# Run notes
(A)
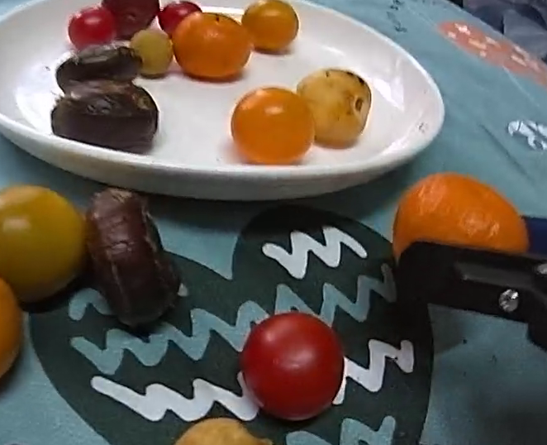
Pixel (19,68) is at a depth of 25.3 cm.
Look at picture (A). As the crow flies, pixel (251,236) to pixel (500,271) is 10.0 cm.
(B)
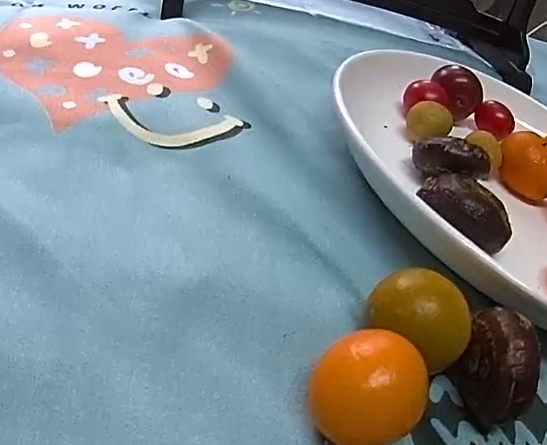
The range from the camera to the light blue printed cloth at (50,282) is 16.8 cm.
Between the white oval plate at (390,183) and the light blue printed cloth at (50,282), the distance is 13.9 cm.
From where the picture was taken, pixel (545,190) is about 28.1 cm away.
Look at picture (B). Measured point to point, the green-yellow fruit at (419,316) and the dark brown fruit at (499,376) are 3.5 cm apart.
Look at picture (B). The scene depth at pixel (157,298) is 17.6 cm.
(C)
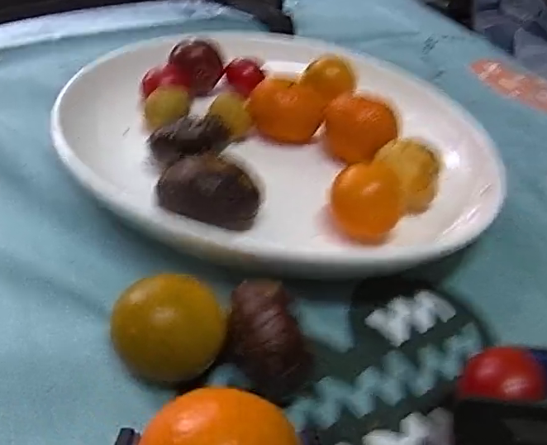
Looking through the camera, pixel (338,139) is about 28.6 cm away.
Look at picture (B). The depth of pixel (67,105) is 25.0 cm.
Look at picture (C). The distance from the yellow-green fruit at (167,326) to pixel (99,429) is 4.3 cm.
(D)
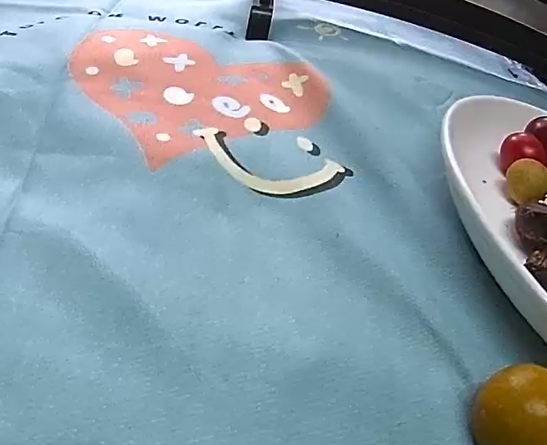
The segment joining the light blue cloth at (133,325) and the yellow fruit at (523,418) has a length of 13.6 cm.
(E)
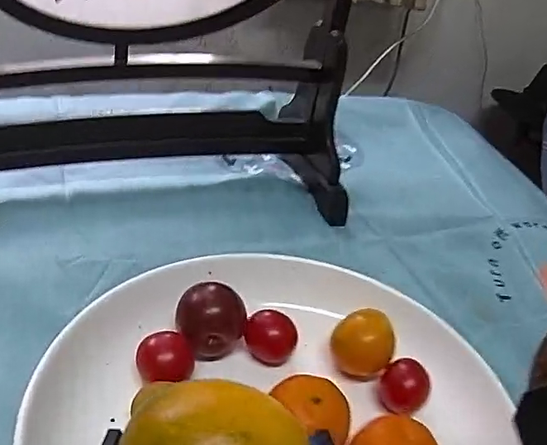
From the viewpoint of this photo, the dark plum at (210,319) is 25.7 cm away.
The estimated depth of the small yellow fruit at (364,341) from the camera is 26.9 cm.
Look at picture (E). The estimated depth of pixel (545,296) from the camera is 38.0 cm.
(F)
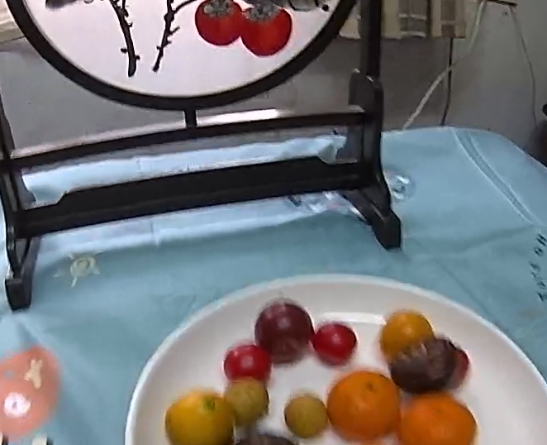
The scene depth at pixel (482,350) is 32.2 cm.
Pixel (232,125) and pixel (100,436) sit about 28.5 cm from each other.
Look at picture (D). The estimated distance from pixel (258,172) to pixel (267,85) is 9.1 cm.
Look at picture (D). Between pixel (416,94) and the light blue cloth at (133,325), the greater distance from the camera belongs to pixel (416,94).
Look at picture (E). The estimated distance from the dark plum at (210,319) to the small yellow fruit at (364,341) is 8.4 cm.
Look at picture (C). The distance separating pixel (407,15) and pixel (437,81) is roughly 21.4 cm.
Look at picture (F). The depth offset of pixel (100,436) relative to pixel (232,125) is -17.4 cm.
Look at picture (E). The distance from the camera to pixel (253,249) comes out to 37.1 cm.
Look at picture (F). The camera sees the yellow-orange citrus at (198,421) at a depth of 24.6 cm.
